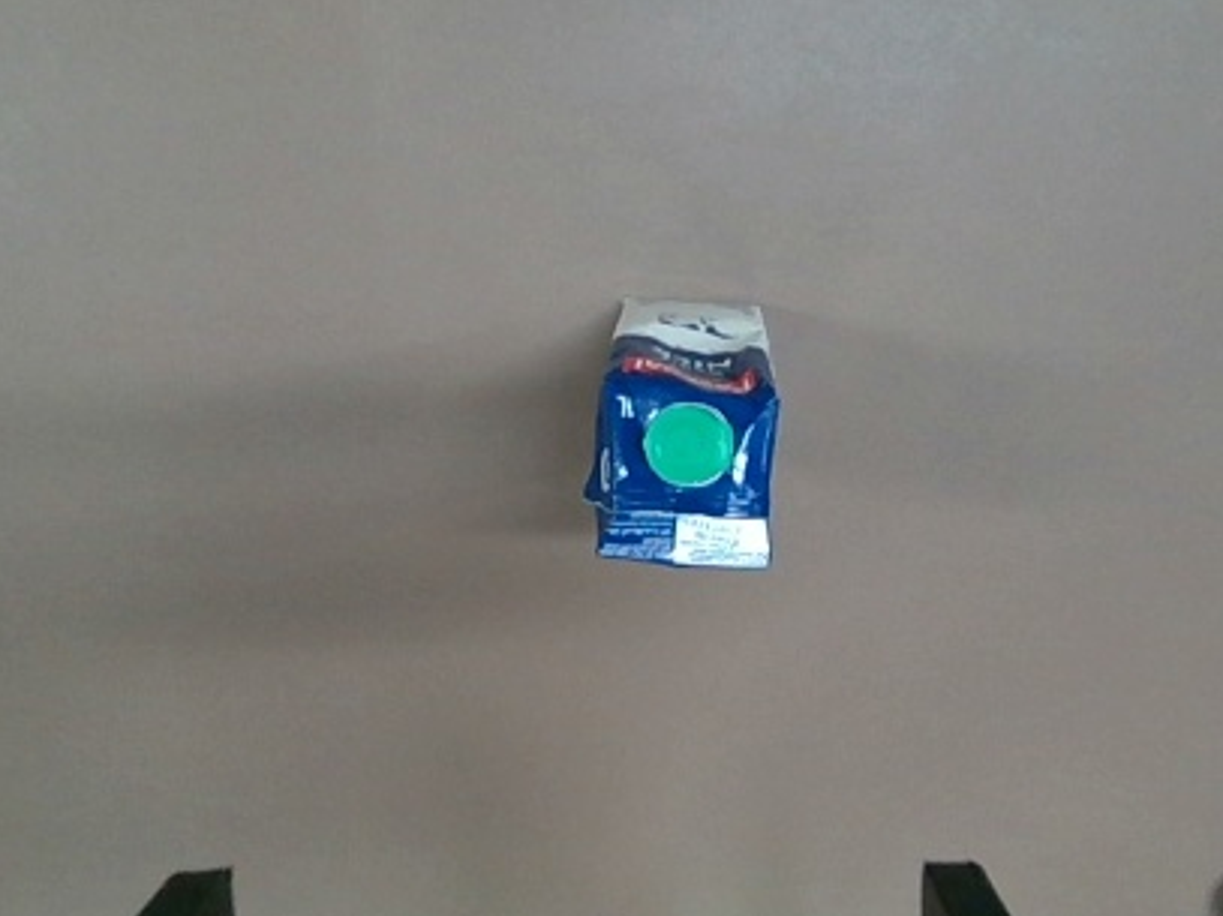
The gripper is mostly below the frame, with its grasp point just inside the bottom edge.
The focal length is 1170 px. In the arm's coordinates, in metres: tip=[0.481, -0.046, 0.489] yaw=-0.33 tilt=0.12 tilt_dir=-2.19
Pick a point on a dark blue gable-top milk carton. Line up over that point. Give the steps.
Dark blue gable-top milk carton: at (686, 418)
Going straight down, the gripper lands at: (644, 445)
Gap right in the picture ~ 0.017 m
Gap up in the picture ~ 0.010 m
Picture right, in the arm's axes = (cos(yaw), sin(yaw)) = (cos(-0.33), sin(-0.33)) = (0.946, -0.324)
Picture up, in the arm's axes = (-sin(yaw), cos(yaw)) = (0.324, 0.946)
Move = gap right * picture right + gap up * picture up = 0.017 * (0.946, -0.324) + 0.010 * (0.324, 0.946) = (0.019, 0.004) m
New position = tip + move = (0.481, -0.046) + (0.019, 0.004) = (0.500, -0.042) m
Distance to move = sqrt(0.019**2 + 0.004**2) = 0.019 m
Lined up to begin with (within 0.02 m)? 0.019 < 0.02, so yes
